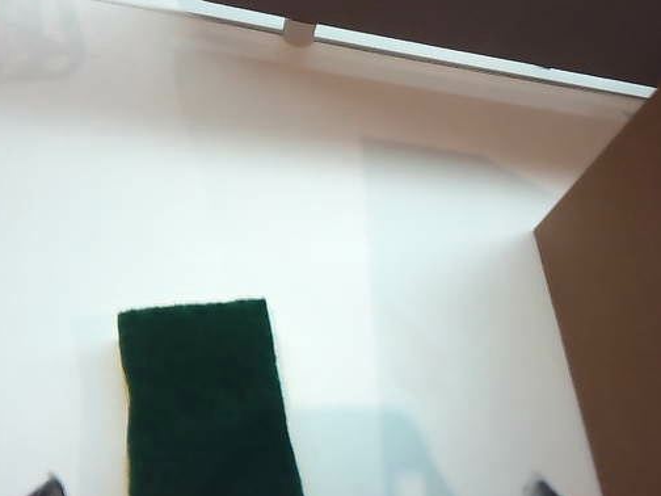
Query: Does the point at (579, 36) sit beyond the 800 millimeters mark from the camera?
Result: No.
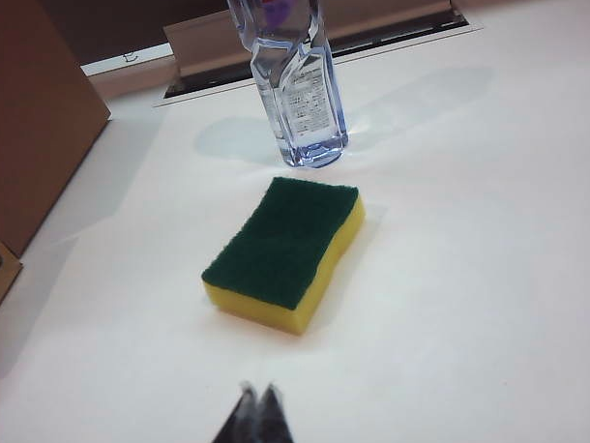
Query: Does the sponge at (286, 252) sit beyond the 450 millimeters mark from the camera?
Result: No.
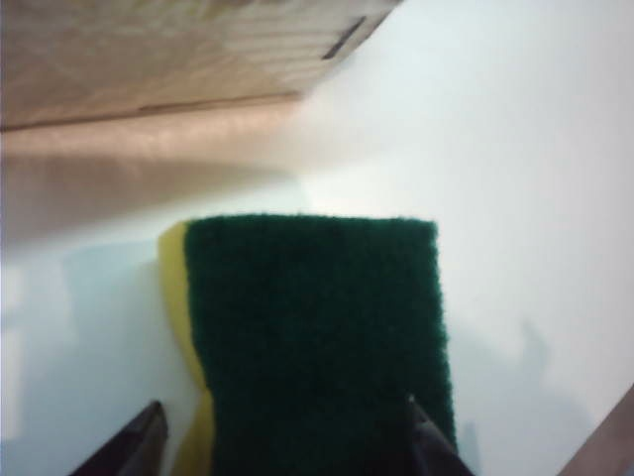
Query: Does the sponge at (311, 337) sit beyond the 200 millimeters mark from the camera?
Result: No.
